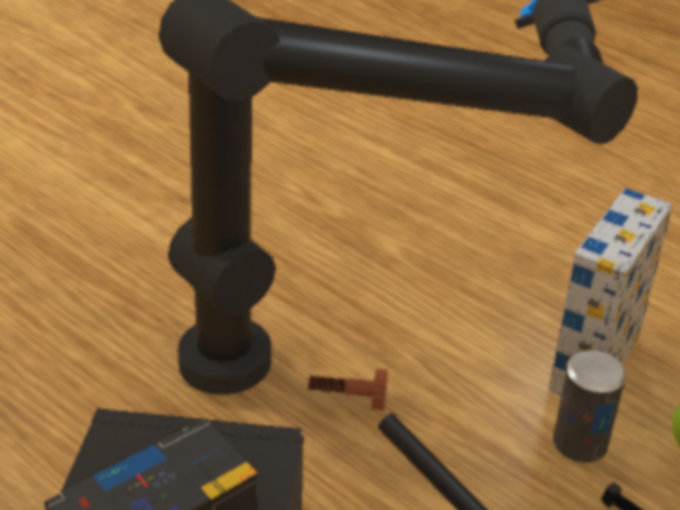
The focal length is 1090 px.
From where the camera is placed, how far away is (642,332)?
1429 mm

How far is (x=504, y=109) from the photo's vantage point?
118.8 centimetres

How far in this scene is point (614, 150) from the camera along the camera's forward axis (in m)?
1.79

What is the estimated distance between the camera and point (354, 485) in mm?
1218

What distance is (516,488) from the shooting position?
1.22m

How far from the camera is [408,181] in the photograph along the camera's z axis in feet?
5.57

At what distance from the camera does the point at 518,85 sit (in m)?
1.17

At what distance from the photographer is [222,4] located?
108.0 centimetres

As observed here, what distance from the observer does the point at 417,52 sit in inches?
44.73
